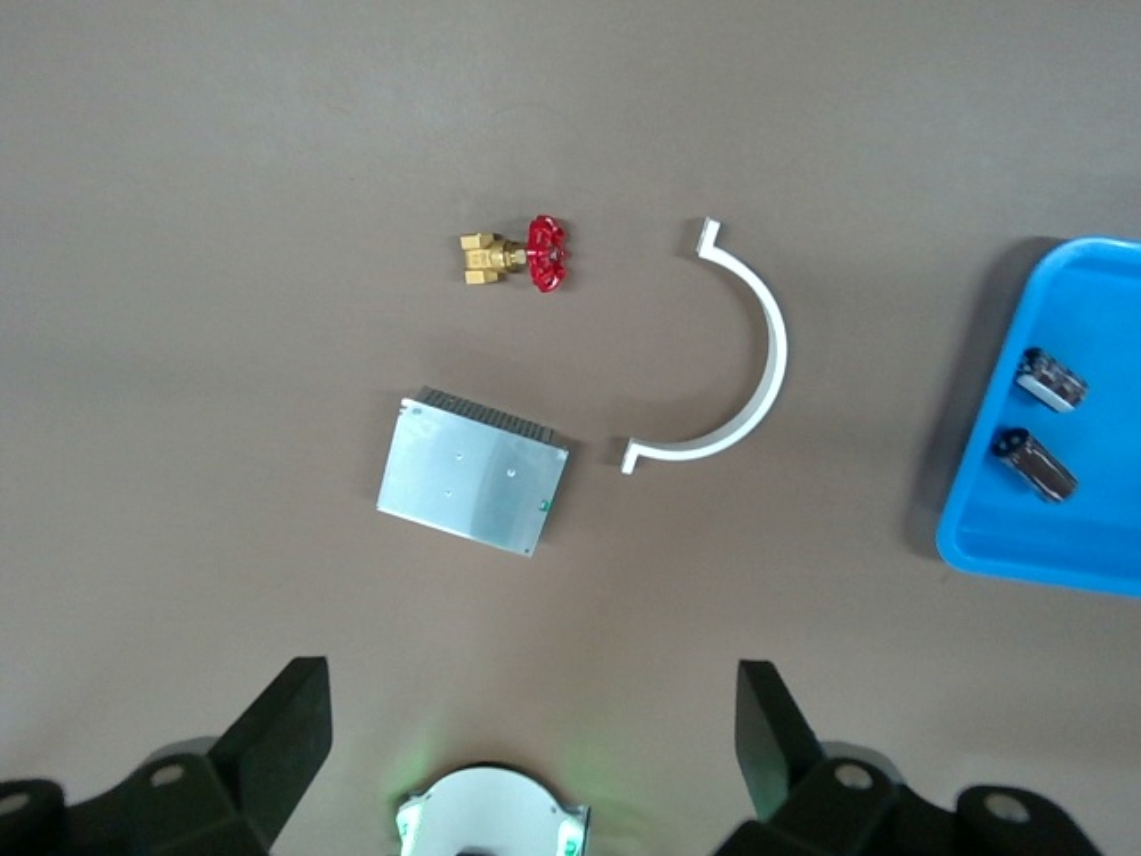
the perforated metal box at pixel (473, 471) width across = 0.129 meters
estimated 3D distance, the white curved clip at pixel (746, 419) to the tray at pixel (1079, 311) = 0.255 meters
